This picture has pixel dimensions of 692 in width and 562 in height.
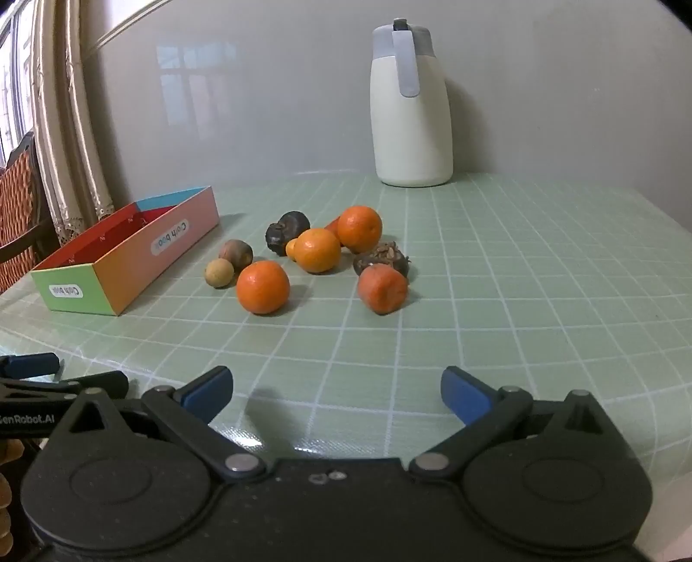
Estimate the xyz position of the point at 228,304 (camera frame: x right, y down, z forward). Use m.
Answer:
(-0.091, 0.008, 0.255)

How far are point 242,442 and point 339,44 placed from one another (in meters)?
0.641

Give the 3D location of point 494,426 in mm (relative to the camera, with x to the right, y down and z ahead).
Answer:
(38, 32, 67)

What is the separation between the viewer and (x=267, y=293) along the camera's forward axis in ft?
0.726

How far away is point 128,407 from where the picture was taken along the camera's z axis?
0.074 m

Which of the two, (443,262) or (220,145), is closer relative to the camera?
(443,262)

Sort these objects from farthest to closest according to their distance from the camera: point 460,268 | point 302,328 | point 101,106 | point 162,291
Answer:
point 101,106, point 162,291, point 460,268, point 302,328

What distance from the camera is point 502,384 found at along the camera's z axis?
0.150 metres

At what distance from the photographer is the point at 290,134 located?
596mm

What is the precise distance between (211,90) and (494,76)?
0.584 metres

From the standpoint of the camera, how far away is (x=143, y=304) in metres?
0.275

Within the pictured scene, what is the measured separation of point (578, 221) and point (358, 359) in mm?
348

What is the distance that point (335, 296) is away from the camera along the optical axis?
0.246 metres

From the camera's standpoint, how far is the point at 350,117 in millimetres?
554

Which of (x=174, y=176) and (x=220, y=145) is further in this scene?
(x=174, y=176)

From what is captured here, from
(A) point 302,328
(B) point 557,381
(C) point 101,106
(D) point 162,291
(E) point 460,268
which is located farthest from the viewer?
(C) point 101,106

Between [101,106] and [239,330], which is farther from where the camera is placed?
[101,106]

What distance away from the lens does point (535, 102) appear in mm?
439

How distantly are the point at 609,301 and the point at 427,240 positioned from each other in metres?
0.185

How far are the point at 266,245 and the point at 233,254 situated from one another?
0.069 m

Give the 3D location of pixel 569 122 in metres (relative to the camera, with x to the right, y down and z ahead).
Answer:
(0.446, -0.333, 0.436)

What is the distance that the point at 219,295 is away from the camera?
0.885ft

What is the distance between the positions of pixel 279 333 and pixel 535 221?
1.049ft
